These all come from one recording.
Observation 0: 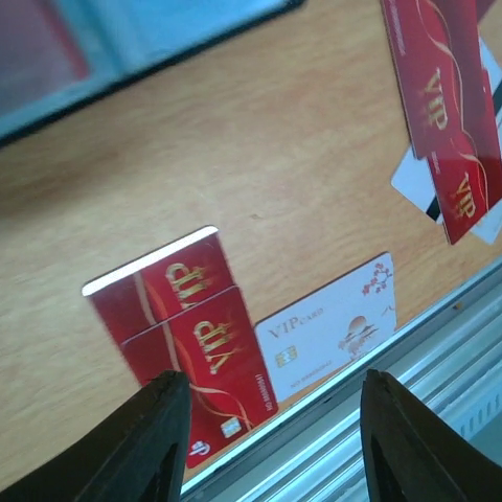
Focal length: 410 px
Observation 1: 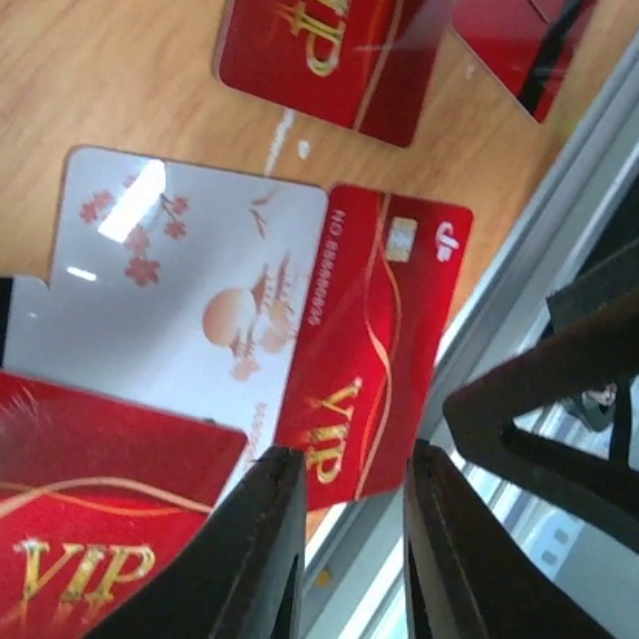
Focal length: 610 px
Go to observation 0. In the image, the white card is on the right.
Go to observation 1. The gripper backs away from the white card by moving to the right.
